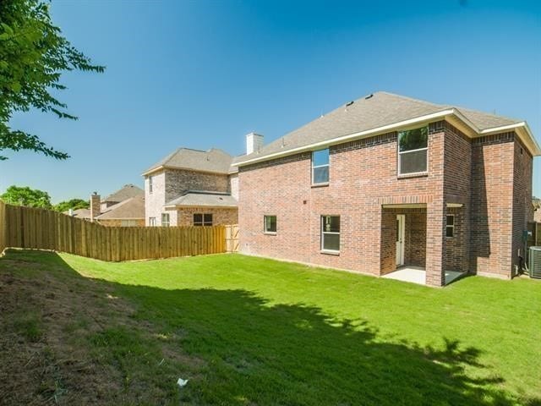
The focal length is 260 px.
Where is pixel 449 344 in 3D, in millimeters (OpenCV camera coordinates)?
(3344, 2649, 4906)

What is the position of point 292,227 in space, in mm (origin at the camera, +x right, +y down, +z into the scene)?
(1120, 1252, 13625)

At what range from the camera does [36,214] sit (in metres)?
11.6

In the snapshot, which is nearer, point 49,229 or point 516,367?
point 516,367

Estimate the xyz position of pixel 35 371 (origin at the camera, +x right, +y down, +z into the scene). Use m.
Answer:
(-2.51, 1.81, 2.81)

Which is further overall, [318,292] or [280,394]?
[318,292]

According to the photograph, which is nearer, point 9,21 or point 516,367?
point 9,21

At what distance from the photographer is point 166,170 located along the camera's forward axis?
826 inches

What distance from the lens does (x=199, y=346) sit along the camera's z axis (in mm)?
4254

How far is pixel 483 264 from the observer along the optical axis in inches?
408

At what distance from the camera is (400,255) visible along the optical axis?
476 inches

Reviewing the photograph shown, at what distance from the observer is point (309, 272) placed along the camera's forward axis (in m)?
11.1

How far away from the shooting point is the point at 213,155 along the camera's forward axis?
25344 millimetres

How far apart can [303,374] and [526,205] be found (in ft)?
49.5

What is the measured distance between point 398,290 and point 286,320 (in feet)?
14.8

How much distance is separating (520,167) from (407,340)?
35.6 feet

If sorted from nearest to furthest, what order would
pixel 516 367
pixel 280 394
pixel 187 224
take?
pixel 280 394 → pixel 516 367 → pixel 187 224

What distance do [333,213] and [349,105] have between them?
6631 millimetres

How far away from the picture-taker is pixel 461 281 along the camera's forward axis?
939cm

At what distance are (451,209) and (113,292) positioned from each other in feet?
40.7

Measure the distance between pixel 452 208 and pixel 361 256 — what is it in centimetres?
422

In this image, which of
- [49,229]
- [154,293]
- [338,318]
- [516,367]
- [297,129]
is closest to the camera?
[516,367]

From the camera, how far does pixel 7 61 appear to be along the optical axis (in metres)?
2.75
